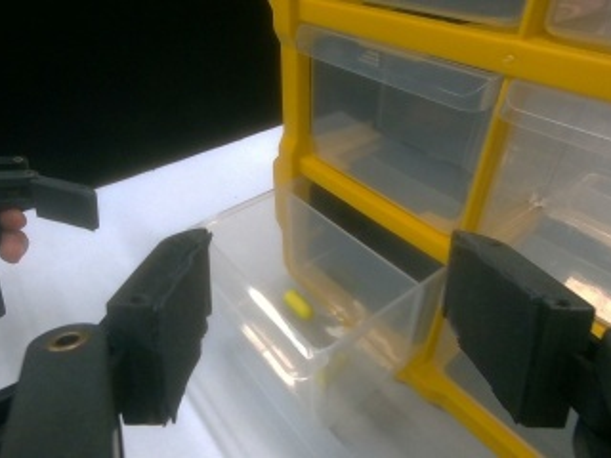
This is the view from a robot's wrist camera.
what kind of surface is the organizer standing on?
It's on a plain white surface, with a dark background behind it.

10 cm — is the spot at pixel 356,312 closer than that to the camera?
No

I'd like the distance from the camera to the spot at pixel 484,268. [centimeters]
8.5

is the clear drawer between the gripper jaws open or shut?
pulled open

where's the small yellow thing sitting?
inside a clear plastic drawer

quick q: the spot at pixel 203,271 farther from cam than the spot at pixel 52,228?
No

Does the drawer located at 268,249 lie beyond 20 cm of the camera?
Yes

